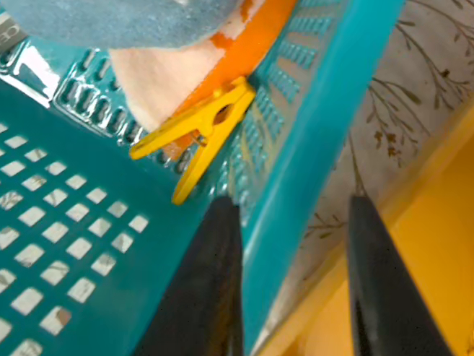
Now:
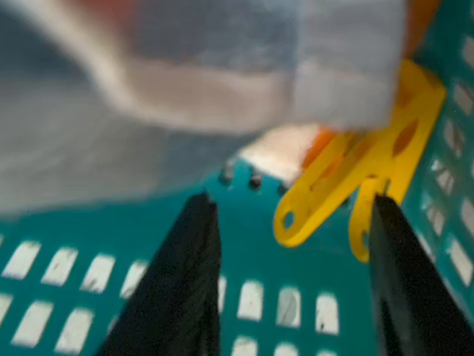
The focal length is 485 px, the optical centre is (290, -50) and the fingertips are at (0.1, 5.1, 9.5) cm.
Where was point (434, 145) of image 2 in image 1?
[241, 126]
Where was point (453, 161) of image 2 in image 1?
[250, 133]
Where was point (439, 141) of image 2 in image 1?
[244, 123]
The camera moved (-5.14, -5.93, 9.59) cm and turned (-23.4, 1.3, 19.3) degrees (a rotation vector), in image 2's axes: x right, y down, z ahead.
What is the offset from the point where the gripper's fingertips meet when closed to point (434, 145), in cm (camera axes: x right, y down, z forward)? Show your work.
In image 1: (241, 126)
Lens distortion: small
Without the rotation = (241, 126) rotated by (23.4, -1.3, -19.3) degrees = (258, -68)
Shift in y = -68 - 145 = -213 px
Pixels from centre = -68 - (-50) = -18 px
Depth = (focal length * move down - pixels from centre * move ahead) / shift = (485 * (-5.93) - (-18) * 9.59) / (-213) = (-2876.05 - (-172.62)) / (-213) = -2703.43 / (-213) = 12.7 cm
Right of the camera ~ 3.8 cm
Down from the camera ~ 4.8 cm
Offset = (right, down, depth) - fingertips = (3.8, 4.8, 12.7) - (0.1, 5.1, 9.5) = (3.7, -0.3, 3.2) cm
If I closed now, would that point be between the fingertips? no
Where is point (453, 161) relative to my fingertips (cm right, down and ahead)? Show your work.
In image 1: (250, 133)
Lens distortion: small
Without the rotation = (250, 133) rotated by (23.4, -1.3, -19.3) degrees = (269, -65)
Shift in y = -65 - 161 = -226 px
Pixels from centre = -65 - (-50) = -15 px
Depth = (focal length * move down - pixels from centre * move ahead) / shift = (485 * (-5.93) - (-15) * 9.59) / (-226) = (-2876.05 - (-143.85)) / (-226) = -2732.2 / (-226) = 12.1 cm
Right of the camera ~ 4.1 cm
Down from the camera ~ 4.9 cm
Offset = (right, down, depth) - fingertips = (4.1, 4.9, 12.1) - (0.1, 5.1, 9.5) = (4.0, -0.2, 2.6) cm
If I closed now, would that point be between the fingertips? no
